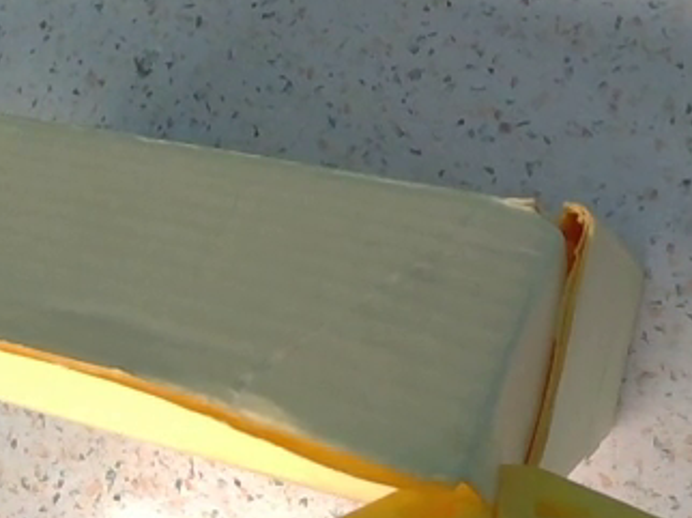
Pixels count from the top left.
Is the separation between the spot at column 29, row 441 and the camera under 500 mm? (yes/no) yes
Find the depth of the spot at column 568, row 362. Use a full sentence. The estimated depth of the spot at column 568, row 362 from the camera is 128 mm.
Estimate the distance between the camera and the spot at column 613, row 501. Use a full sentence. The spot at column 613, row 501 has a depth from the camera of 79 mm.
Checking: how far is the spot at column 506, row 334 from my camera right now? Use a full sentence. The estimated depth of the spot at column 506, row 334 from the camera is 100 mm.
Judge whether the spot at column 274, row 280 lies more than 60 mm away from the camera. (yes/no) yes
Find the real distance, not the image one, between the spot at column 613, row 501 and the spot at column 555, row 20. Use a full sentence. The distance separating the spot at column 613, row 501 and the spot at column 555, row 20 is roughly 157 mm.
need distance the spot at column 29, row 441 to the spot at column 506, row 334
Use a full sentence. The distance separating the spot at column 29, row 441 and the spot at column 506, row 334 is roughly 195 mm.
